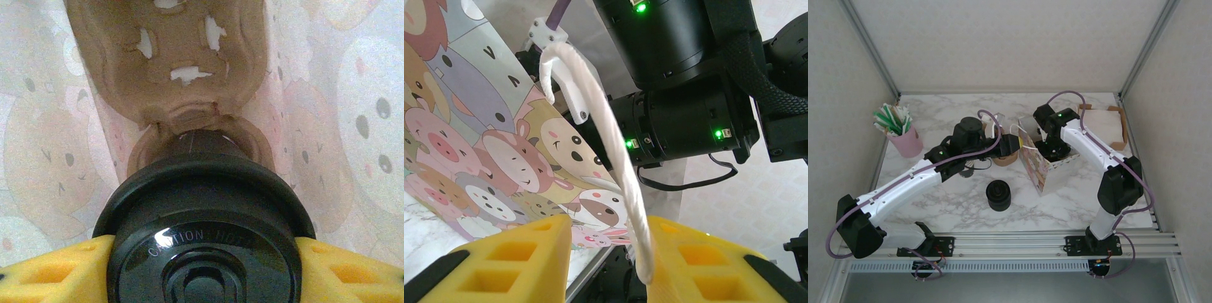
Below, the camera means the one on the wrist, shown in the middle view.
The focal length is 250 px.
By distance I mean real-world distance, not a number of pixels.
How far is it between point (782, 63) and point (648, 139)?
0.084 metres

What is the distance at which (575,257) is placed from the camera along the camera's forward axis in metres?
0.453

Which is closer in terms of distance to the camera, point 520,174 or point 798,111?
point 798,111

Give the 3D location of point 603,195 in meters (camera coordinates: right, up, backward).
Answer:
(-0.001, -0.026, -0.141)

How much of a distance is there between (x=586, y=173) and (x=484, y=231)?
0.192 m

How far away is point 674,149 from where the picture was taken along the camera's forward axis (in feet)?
0.537

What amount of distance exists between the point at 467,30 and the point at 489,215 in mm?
170

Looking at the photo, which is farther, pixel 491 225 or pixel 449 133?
pixel 491 225

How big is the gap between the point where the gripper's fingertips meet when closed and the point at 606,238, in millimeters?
84

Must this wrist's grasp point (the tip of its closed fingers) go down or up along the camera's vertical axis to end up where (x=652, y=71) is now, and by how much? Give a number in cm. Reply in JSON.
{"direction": "up", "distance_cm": 7.1}

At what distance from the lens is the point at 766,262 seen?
6.0 cm

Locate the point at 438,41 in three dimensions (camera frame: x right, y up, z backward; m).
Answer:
(-0.078, 0.051, -0.114)

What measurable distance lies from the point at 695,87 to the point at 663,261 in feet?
0.366

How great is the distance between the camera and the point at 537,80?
19.0 centimetres

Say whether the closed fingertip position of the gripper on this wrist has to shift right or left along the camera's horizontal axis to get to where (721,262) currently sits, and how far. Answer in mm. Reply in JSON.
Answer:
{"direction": "right", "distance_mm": 29}

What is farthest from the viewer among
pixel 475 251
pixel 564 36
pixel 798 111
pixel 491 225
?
pixel 491 225

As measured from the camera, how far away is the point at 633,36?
121 millimetres

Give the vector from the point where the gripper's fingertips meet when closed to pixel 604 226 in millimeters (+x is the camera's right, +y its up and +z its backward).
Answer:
(-1, -21, -68)

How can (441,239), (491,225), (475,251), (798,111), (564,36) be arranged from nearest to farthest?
1. (475,251)
2. (798,111)
3. (564,36)
4. (491,225)
5. (441,239)

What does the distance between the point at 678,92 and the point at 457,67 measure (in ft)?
0.397

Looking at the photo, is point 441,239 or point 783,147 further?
point 441,239

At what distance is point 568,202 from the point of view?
0.158 meters

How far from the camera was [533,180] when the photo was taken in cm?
15.6

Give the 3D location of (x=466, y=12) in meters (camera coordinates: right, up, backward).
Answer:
(-0.057, 0.057, -0.101)

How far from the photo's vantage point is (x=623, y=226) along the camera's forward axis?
15.5cm

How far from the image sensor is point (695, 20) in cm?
11.6

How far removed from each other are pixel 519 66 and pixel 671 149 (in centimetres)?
10.6
